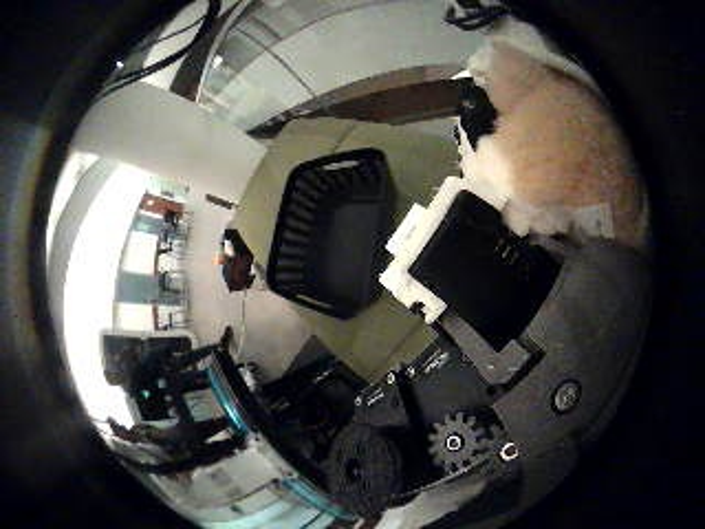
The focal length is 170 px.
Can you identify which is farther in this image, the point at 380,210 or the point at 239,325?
the point at 239,325

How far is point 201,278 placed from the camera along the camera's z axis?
241.9 cm

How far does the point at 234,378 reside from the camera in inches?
12.03

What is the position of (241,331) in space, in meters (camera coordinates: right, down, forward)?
(-1.176, 0.766, 1.514)

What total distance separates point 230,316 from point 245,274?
0.994 meters

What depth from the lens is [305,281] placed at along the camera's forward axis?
0.541m

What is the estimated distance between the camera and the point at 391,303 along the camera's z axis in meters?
0.413

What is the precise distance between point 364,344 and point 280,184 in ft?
2.463

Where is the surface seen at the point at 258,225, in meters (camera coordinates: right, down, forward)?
(-0.446, -0.173, 0.743)

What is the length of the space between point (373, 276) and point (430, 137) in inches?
18.58

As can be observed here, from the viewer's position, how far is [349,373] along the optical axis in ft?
1.807

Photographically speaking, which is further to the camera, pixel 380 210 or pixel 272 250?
pixel 272 250

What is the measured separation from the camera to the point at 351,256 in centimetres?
48.0

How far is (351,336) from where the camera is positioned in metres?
0.454

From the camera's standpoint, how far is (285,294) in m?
0.411

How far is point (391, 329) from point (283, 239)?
389 millimetres

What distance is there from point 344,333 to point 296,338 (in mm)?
857

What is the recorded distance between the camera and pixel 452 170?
37.2cm

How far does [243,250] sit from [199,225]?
11.305 ft

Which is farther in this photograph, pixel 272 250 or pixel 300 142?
pixel 300 142

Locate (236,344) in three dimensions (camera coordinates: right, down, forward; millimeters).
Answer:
(-1299, 966, 1547)

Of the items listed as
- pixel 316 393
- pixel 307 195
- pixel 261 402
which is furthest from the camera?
pixel 316 393

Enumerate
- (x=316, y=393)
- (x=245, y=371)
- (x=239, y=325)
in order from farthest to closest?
(x=239, y=325) → (x=245, y=371) → (x=316, y=393)
